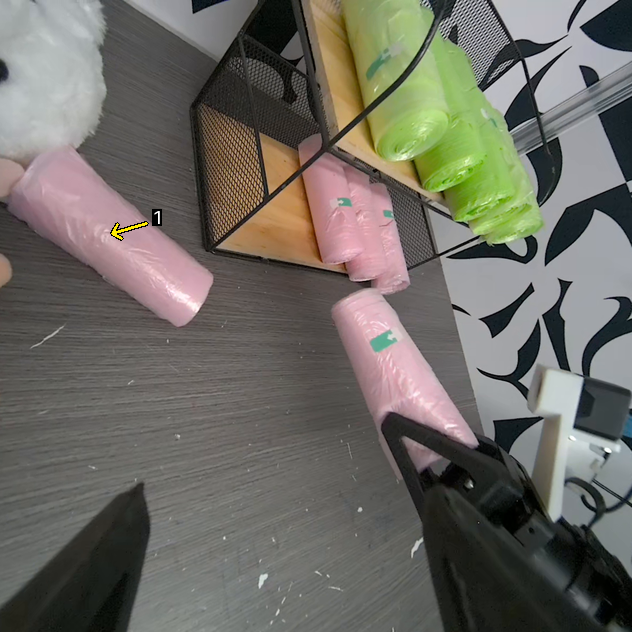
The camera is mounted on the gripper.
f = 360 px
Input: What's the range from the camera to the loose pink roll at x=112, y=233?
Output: 24.3 centimeters
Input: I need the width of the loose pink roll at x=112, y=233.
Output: 4.9 centimeters
